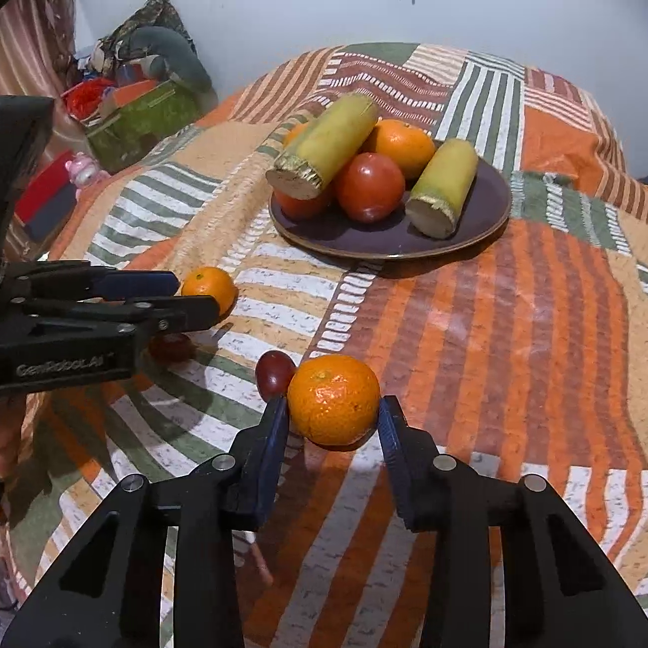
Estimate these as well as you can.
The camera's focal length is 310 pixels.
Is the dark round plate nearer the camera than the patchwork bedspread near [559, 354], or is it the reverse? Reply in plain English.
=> Should be the patchwork bedspread.
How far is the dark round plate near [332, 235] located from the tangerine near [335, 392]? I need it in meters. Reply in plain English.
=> Best guess: 0.129 metres.
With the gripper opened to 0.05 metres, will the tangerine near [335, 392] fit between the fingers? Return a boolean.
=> true
